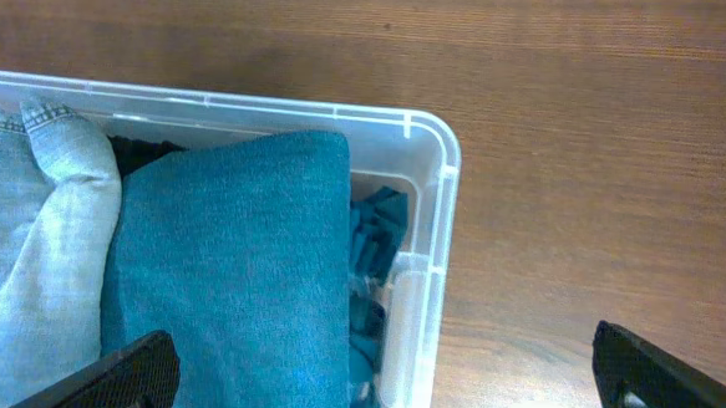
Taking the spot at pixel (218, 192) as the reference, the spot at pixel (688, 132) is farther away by four inches.
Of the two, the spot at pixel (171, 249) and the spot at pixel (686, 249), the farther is the spot at pixel (686, 249).
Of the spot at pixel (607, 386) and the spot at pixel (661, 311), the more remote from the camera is the spot at pixel (661, 311).
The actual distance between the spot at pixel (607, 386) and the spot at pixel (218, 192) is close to nine inches.
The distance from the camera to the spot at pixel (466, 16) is fifteen inches.
